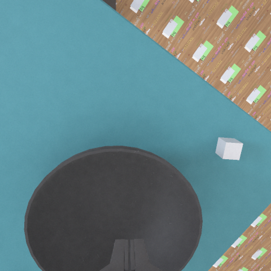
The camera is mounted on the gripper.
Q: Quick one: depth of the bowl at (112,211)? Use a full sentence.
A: Measured from the camera, the bowl at (112,211) is 32.1 centimeters away.
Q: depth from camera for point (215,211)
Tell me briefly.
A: The camera is separated from point (215,211) by 33.9 centimeters.
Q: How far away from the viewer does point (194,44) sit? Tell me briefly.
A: The depth at point (194,44) is 108.5 centimeters.
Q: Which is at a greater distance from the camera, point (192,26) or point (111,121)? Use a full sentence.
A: Depth comparison of point (192,26) and point (111,121): the farther is point (192,26).
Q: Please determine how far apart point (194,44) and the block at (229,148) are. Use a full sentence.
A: Measured point to point, point (194,44) and the block at (229,148) are 93.1 centimeters apart.
